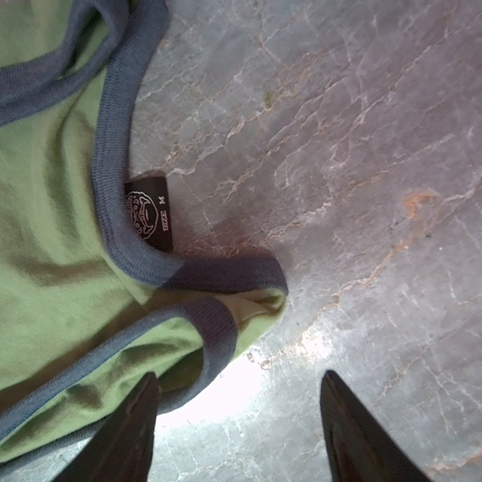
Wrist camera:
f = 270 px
Robot self-check: advance 5.7 inches in gripper direction; still short of the small dark label? Return a boolean. Answer: False
The gripper tips — how far from the green cloth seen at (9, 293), in inches? No need to be exact. Write numbers in words. Answer: Six inches
Determine whether the grey-trimmed strap seen at (218, 313) is within 0.98 inches of the end-effector fingertips. Return a boolean. Answer: False
The small dark label — how much sideways and how much up or down to line up, in inches? No need to be exact. Write numbers in words. Answer: Left: two inches, then up: one inch
